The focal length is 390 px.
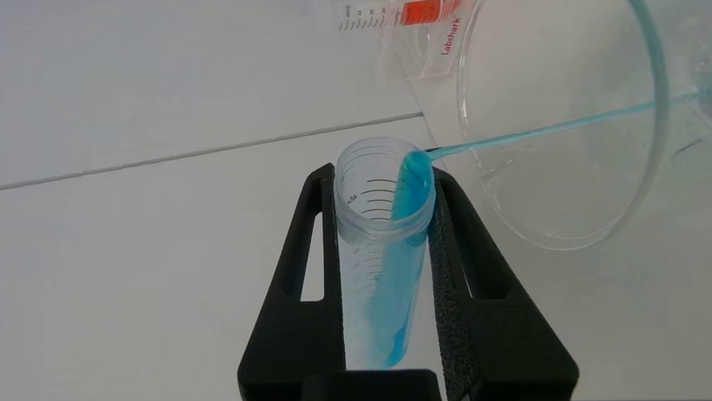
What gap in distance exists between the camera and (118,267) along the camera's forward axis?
13.29 inches

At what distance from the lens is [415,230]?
116 mm

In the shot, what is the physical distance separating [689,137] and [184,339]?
13.96 inches

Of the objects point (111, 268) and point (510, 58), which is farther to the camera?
point (111, 268)

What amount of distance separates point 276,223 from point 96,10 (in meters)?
0.352

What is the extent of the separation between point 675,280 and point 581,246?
68mm

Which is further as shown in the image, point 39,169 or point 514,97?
point 39,169

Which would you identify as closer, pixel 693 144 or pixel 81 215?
pixel 693 144

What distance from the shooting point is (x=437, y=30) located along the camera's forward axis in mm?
293

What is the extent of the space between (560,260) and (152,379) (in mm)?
329

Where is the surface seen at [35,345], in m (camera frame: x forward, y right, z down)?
(0.308, -0.256, 0.115)

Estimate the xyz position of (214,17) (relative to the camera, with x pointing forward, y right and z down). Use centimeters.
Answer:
(46.6, -17.2, -22.1)

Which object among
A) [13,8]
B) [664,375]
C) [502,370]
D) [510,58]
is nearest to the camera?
[502,370]

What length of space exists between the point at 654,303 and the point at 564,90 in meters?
0.137

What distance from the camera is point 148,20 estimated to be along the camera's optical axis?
455 mm

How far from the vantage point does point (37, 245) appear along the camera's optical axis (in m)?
0.339

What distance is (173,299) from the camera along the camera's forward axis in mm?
331

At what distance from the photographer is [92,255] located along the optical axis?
13.39 inches

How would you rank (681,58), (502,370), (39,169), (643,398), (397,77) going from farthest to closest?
(39,169) > (397,77) > (643,398) > (681,58) > (502,370)

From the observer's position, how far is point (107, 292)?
0.329 m

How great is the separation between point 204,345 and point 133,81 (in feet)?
0.955

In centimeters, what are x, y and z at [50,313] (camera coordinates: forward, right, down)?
(31.9, -25.2, 9.3)

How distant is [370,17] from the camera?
10.76 inches
